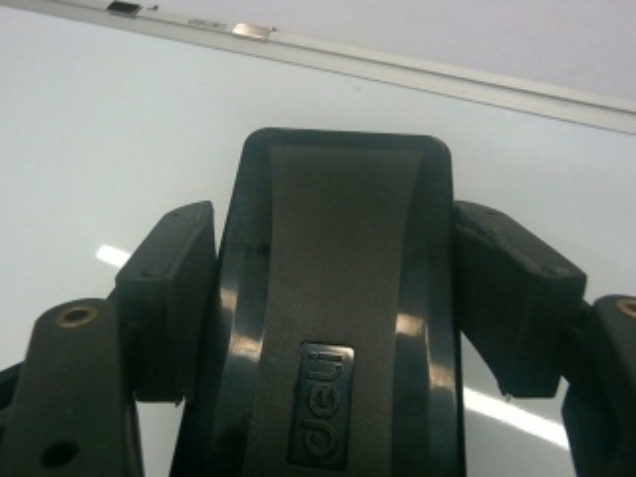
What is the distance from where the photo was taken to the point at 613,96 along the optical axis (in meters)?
0.199

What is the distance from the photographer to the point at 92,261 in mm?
161

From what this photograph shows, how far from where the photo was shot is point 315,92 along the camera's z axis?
0.199m

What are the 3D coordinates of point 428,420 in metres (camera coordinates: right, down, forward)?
(0.018, 0.030, 0.071)

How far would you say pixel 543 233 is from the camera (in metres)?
0.160

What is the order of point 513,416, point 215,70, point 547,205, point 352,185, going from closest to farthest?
point 352,185 → point 513,416 → point 547,205 → point 215,70

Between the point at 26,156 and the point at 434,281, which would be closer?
the point at 434,281

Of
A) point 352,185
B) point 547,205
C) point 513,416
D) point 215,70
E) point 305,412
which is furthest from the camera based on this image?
point 215,70

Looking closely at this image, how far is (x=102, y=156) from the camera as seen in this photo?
0.187 meters

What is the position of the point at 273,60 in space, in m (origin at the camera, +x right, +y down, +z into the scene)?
(-0.022, -0.087, 0.210)

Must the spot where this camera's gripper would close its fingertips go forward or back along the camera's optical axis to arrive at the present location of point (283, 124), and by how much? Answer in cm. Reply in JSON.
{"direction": "forward", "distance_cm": 7.9}

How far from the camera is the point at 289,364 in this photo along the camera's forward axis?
0.243 feet

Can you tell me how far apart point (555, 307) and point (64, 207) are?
0.178 metres

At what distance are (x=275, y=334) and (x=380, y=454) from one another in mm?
26

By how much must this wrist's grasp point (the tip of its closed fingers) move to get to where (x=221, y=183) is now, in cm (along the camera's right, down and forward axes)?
(-4.4, -3.1, 6.5)

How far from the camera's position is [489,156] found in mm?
178

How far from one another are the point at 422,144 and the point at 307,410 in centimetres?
6.1

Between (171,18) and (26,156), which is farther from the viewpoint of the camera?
(171,18)

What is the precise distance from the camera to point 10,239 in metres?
0.167

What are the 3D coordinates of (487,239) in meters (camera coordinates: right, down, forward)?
(0.032, 0.000, 0.083)

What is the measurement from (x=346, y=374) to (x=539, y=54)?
20.8 centimetres

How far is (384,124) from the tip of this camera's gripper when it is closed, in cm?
9.9

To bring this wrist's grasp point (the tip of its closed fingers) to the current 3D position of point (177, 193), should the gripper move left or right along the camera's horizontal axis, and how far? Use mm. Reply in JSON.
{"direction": "left", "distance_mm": 62}

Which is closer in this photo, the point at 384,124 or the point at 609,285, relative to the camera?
the point at 609,285

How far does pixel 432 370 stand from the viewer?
0.245 feet

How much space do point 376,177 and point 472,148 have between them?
0.106 metres

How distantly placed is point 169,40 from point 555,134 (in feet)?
0.622
